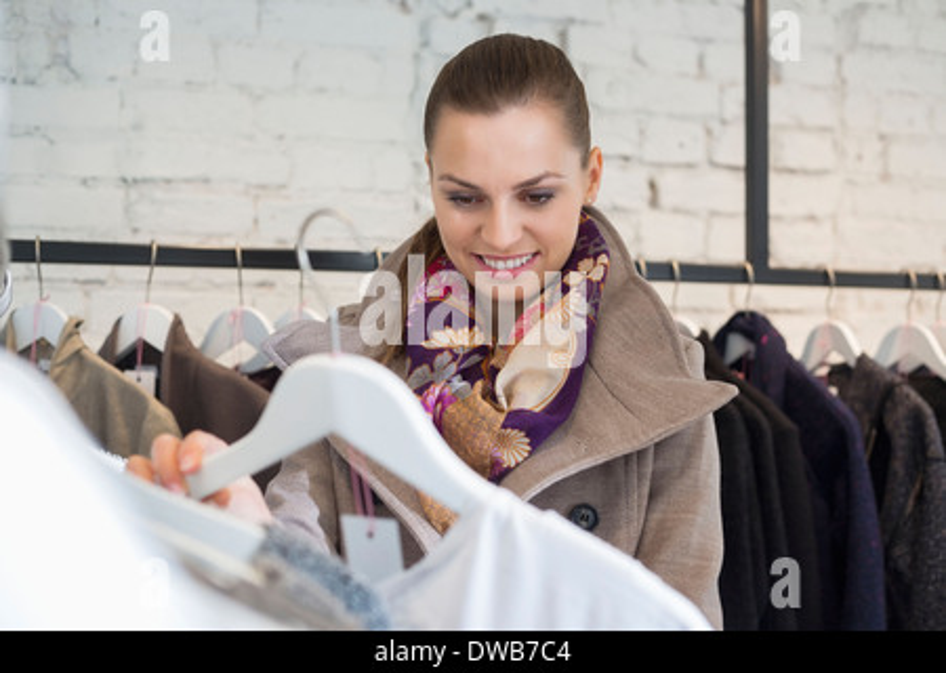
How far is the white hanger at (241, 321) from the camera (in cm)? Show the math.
Opposite edges: (242, 250), (205, 356)
Actual size ≈ 15.6 cm
Apparent size = √((242 - 205)² + (356 - 250)²) = 112 px
Focal length ≈ 960 px
Distance from the camera = focal length × actual size / apparent size = 960 × 15.6 / 112 = 133.7 cm
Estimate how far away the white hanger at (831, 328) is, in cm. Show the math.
Opposite edges: (825, 268), (855, 361)
Actual size ≈ 15.7 cm
Apparent size = √((855 - 825)² + (361 - 268)²) = 98 px
Distance from the camera = focal length × actual size / apparent size = 960 × 15.7 / 98 = 153.8 cm
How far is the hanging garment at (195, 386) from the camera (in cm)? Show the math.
Opposite edges: (113, 325), (251, 429)
Actual size ≈ 22.3 cm
Apparent size = √((251 - 113)² + (429 - 325)²) = 173 px
Distance from the camera = focal length × actual size / apparent size = 960 × 22.3 / 173 = 123.7 cm
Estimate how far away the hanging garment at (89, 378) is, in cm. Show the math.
Opposite edges: (12, 316), (147, 454)
Actual size ≈ 24.0 cm
Apparent size = √((147 - 12)² + (454 - 316)²) = 193 px
Distance from the camera = focal length × actual size / apparent size = 960 × 24.0 / 193 = 119.4 cm
